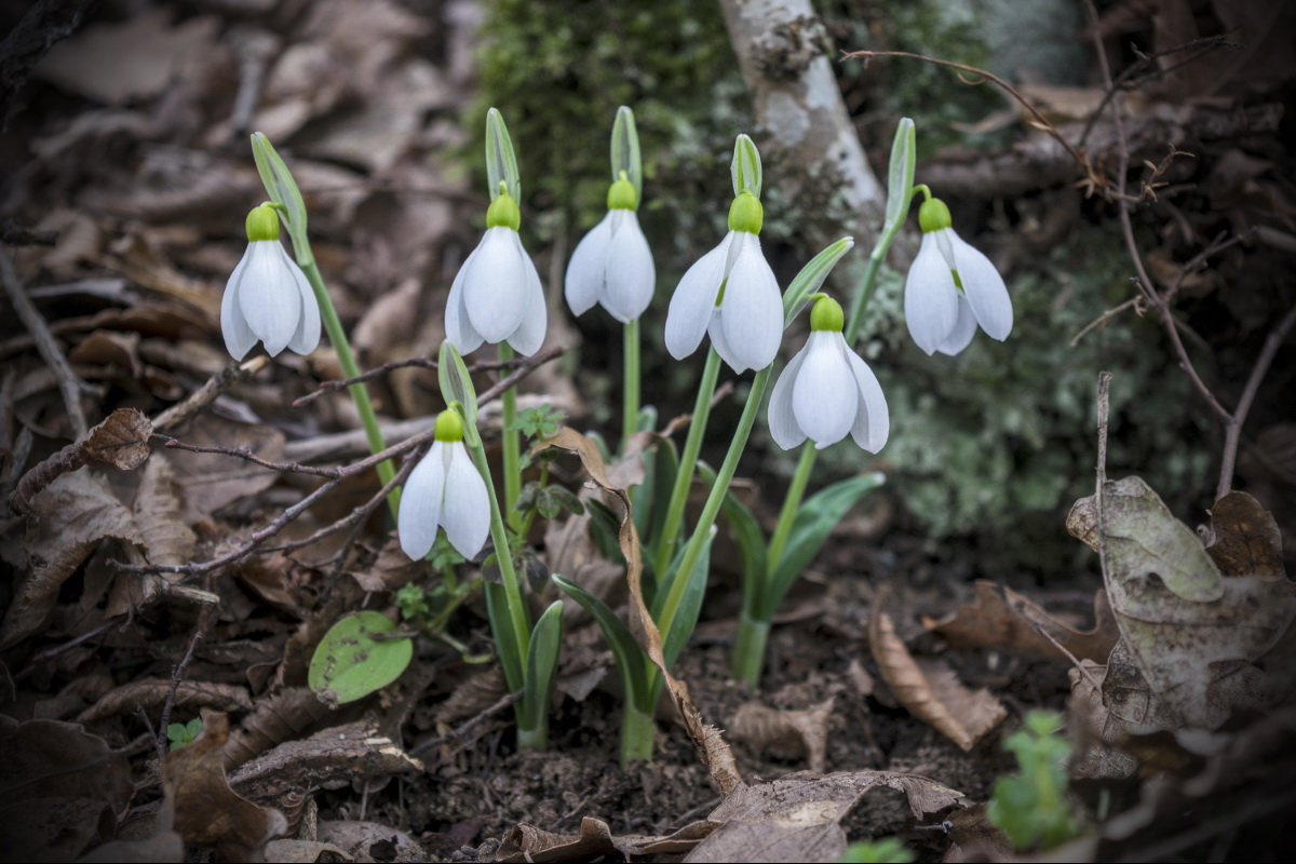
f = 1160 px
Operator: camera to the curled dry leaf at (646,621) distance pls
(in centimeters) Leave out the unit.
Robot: 18.9
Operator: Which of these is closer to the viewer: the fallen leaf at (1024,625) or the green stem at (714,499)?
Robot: green stem
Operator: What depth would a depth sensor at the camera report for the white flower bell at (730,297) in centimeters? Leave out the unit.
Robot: 16.9
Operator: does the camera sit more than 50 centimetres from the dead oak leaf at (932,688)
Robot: Nope
